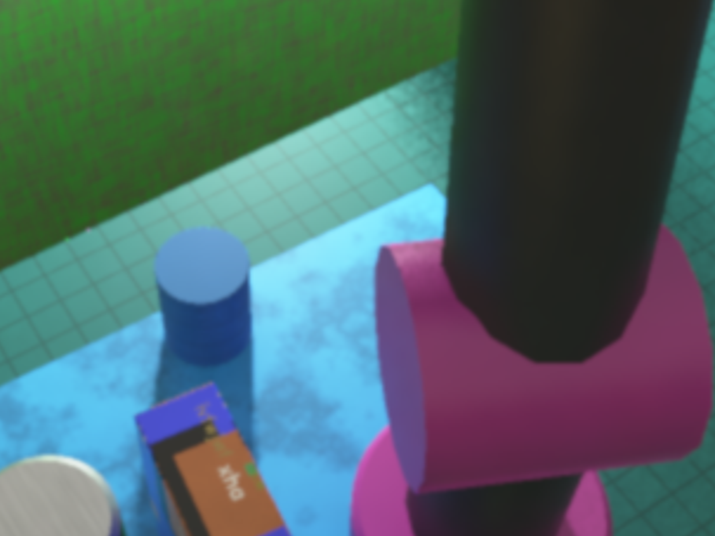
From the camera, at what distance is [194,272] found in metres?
0.66

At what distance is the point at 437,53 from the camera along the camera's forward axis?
144.4 centimetres

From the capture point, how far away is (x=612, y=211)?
0.40 m

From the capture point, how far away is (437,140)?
0.82 m

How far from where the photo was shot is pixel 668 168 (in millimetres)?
411

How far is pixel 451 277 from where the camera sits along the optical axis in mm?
453

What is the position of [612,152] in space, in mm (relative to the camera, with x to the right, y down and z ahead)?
(82, -37, 383)

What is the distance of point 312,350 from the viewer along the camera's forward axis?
71.5 centimetres

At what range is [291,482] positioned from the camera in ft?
2.17

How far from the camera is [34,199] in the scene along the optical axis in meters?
1.20
